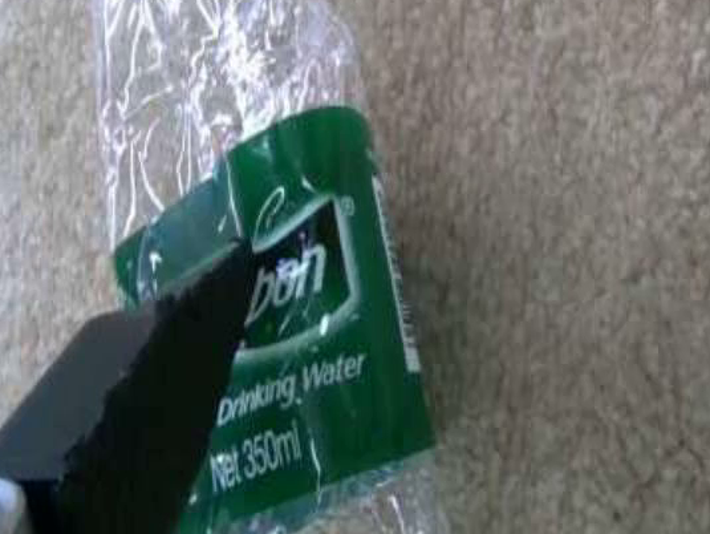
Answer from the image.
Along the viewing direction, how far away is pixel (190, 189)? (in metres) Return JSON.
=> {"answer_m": 0.141}
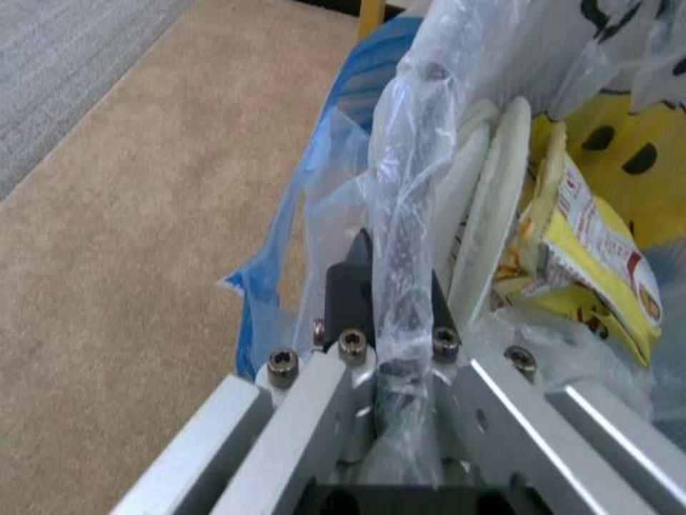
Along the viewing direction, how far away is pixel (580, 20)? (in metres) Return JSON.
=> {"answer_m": 0.142}
